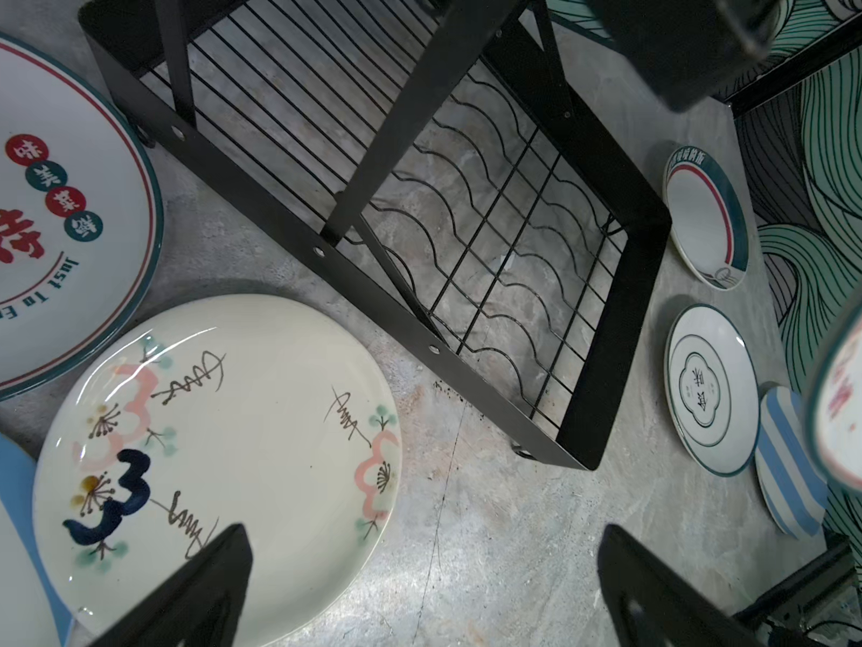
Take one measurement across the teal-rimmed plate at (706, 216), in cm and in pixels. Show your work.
True size: about 20.1 cm
Opposite edges: (683, 146), (726, 289)
Size in the image = sqrt((726 - 683)^2 + (289 - 146)^2) = 149 px
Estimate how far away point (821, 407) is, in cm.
12.7
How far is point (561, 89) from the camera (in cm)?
34.2
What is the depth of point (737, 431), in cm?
48.1
